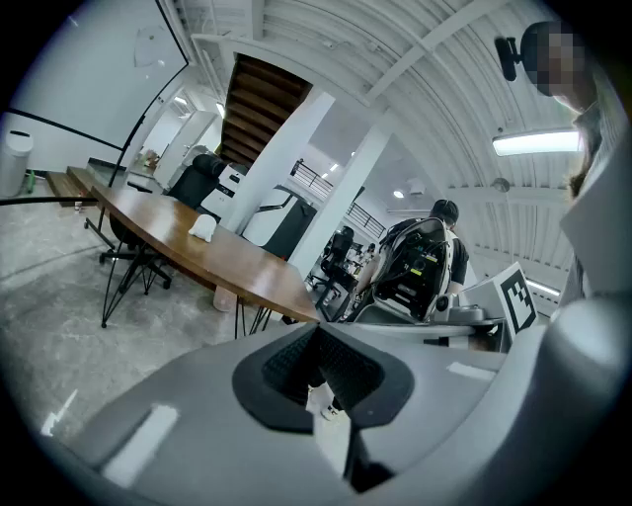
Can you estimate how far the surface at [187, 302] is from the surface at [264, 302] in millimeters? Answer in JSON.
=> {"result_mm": 1118}
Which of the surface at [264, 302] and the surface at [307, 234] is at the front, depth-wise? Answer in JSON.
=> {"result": "surface at [264, 302]"}
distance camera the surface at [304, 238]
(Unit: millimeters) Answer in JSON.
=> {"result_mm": 1520}
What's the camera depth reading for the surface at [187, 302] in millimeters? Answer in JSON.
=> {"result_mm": 995}
